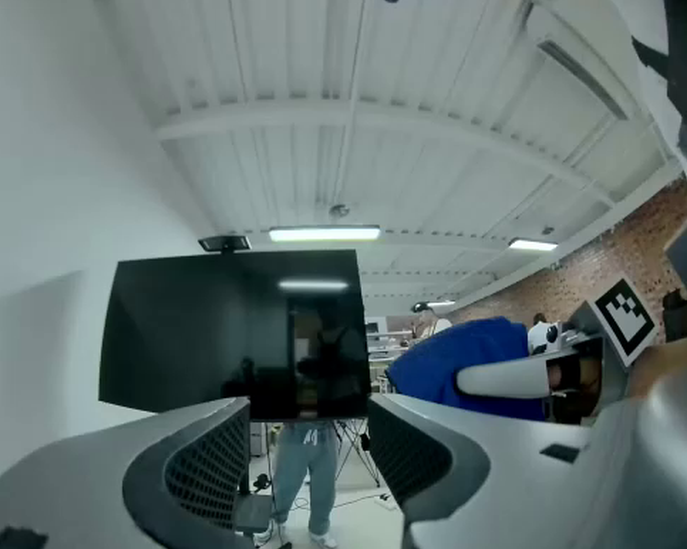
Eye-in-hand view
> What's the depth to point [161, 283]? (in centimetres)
77.5 cm.
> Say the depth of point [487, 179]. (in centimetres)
230.7 cm.
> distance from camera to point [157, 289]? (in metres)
0.762 m.
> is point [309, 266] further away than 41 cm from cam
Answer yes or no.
Yes.
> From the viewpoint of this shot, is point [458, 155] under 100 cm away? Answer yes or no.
No.
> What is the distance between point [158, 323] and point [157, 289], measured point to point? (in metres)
0.162 m.
